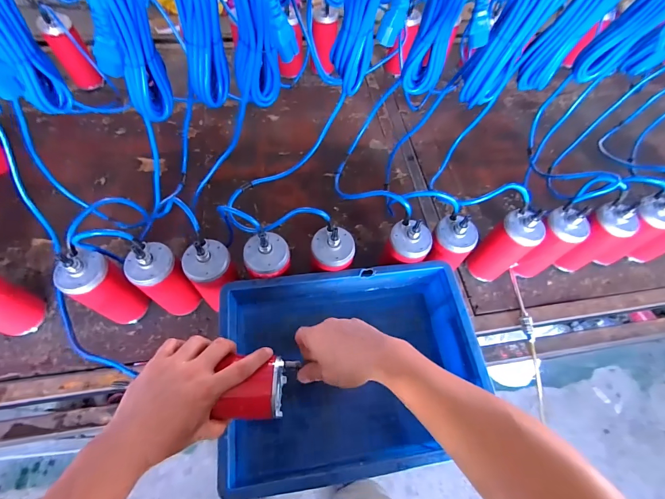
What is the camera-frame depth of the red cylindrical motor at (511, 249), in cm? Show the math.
Edge pixels: (469, 273), (540, 215)
True span parallel to the image plane ≈ 18.8 cm
Span in pixels = sqrt((540 - 469)^2 + (273 - 215)^2) = 92 px
Focal length ≈ 330 px
Depth = focal length * true span / span in pixels = 330 * 18.8 / 92 = 67.4 cm
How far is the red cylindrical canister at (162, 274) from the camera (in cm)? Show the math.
Edge pixels: (131, 246), (200, 302)
True span parallel to the image plane ≈ 16.1 cm
Span in pixels = sqrt((200 - 131)^2 + (302 - 246)^2) = 89 px
Depth = focal length * true span / span in pixels = 330 * 16.1 / 89 = 59.7 cm
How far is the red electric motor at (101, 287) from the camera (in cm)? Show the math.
Edge pixels: (57, 260), (147, 310)
True span parallel to the image plane ≈ 18.1 cm
Span in pixels = sqrt((147 - 57)^2 + (310 - 260)^2) = 103 px
Depth = focal length * true span / span in pixels = 330 * 18.1 / 103 = 58.0 cm
